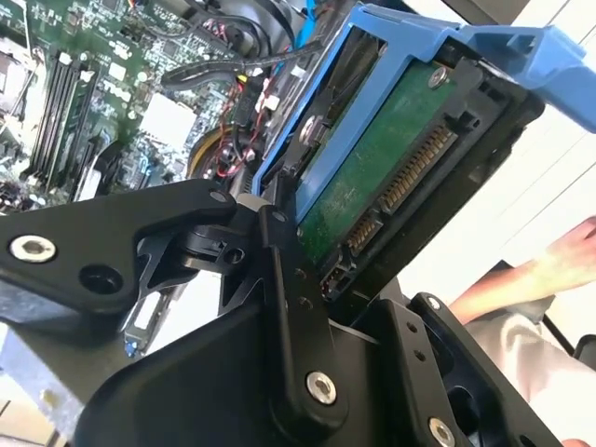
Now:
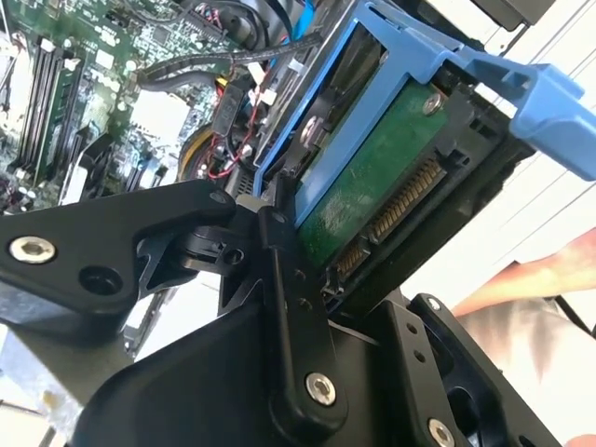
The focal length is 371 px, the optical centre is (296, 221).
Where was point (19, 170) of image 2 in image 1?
[31, 178]
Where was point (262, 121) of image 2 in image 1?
[266, 124]
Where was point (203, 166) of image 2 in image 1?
[209, 170]
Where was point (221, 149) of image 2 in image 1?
[226, 153]
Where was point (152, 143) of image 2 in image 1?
[159, 150]
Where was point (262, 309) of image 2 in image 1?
on the gripper
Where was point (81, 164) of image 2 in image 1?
[96, 167]
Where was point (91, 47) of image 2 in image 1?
[105, 60]
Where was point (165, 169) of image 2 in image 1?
[171, 174]
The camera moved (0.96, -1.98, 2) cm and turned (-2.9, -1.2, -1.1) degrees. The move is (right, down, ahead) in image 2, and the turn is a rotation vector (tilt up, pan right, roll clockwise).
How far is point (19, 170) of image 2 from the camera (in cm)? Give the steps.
In image 1: (31, 178)
Lens distortion: small
Corrected for the turn = (31, 178) rotated by (2.9, 1.2, 1.1) degrees = (42, 155)
Shift in x = 42 − 19 = 23 px
Pixels from centre = 42 − 296 = -254 px
Depth = (focal length × move right − pixels from centre × move ahead) / shift = (371 × 0.96 − (-254) × 2) / 23 = (356.16 − (-508)) / 23 = 864.16 / 23 = 37.6 cm
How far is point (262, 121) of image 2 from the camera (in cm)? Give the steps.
In image 1: (266, 124)
Lens distortion: small
Corrected for the turn = (266, 124) rotated by (2.9, 1.2, 1.1) degrees = (275, 103)
Shift in y = 103 − 121 = -18 px
Pixels from centre = 103 − 221 = -118 px
Depth = (focal length × move down − pixels from centre × move ahead) / shift = (371 × (-1.98) − (-118) × 2) / (-18) = (-734.58 − (-236)) / (-18) = -498.58 / (-18) = 27.7 cm
